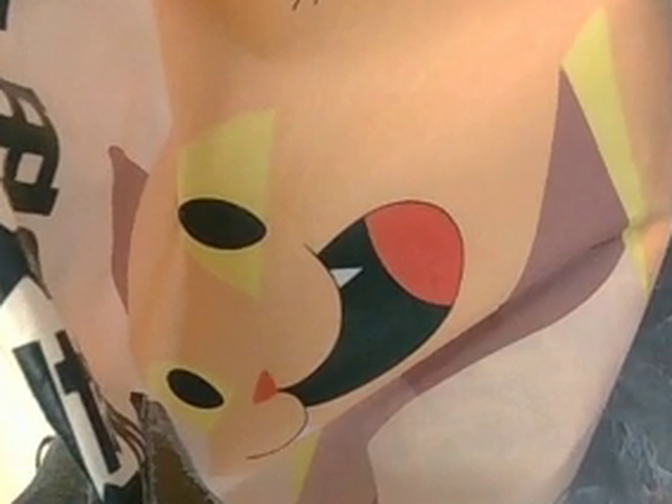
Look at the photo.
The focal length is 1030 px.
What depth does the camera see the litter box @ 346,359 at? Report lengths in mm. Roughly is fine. Not in view
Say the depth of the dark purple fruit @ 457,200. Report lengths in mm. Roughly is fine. Not in the image
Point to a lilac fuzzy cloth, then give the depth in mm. Not visible
